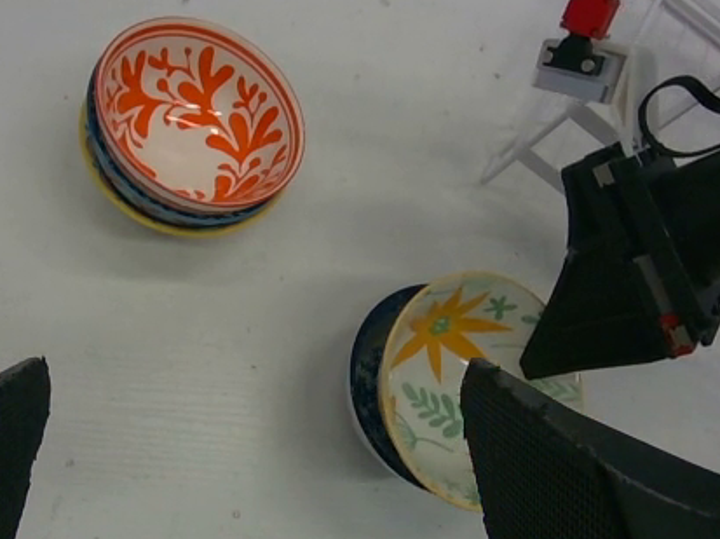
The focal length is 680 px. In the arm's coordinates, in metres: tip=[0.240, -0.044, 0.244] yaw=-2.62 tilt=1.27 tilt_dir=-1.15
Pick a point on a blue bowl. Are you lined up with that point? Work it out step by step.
Blue bowl: at (131, 192)
Going straight down, the gripper lands at: (128, 511)
Gap right in the picture ≈ -0.018 m
Gap up in the picture ≈ 0.149 m
Picture right, in the arm's axes = (cos(yaw), sin(yaw)) = (cos(-2.62), sin(-2.62)) = (-0.867, -0.498)
Picture up, in the arm's axes = (-sin(yaw), cos(yaw)) = (0.498, -0.867)
Move = gap right × picture right + gap up × picture up = -0.018 × (-0.867, -0.498) + 0.149 × (0.498, -0.867) = (0.090, -0.120) m
Target = tip + move = (0.240, -0.044) + (0.090, -0.120) = (0.330, -0.164) m
Distance to move = √(0.090² + (-0.120)²) = 0.150 m
Lined up (within 0.02 m)? 0.150 ≥ 0.02, so no
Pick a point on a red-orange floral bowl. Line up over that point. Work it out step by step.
Red-orange floral bowl: at (201, 122)
Going straight down, the gripper lands at: (128, 511)
Gap right in the picture ≈ 0.020 m
Gap up in the picture ≈ 0.217 m
Picture right, in the arm's axes = (cos(yaw), sin(yaw)) = (cos(-2.62), sin(-2.62)) = (-0.867, -0.498)
Picture up, in the arm's axes = (-sin(yaw), cos(yaw)) = (0.498, -0.867)
Move = gap right × picture right + gap up × picture up = 0.020 × (-0.867, -0.498) + 0.217 × (0.498, -0.867) = (0.091, -0.198) m
Target = tip + move = (0.240, -0.044) + (0.091, -0.198) = (0.331, -0.242) m
Distance to move = √(0.091² + (-0.198)²) = 0.218 m
Lined up already (within 0.02 m)? 0.218 ≥ 0.02, so no
